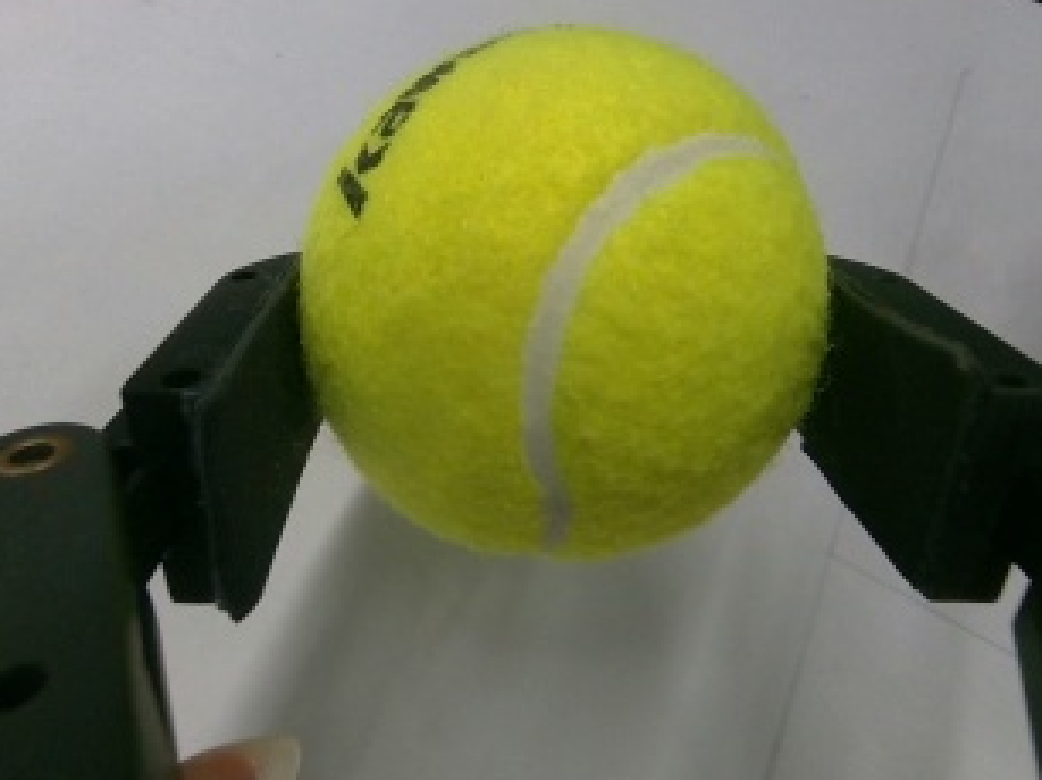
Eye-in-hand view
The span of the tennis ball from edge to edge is 63 mm.
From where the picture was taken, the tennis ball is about 75 mm away.
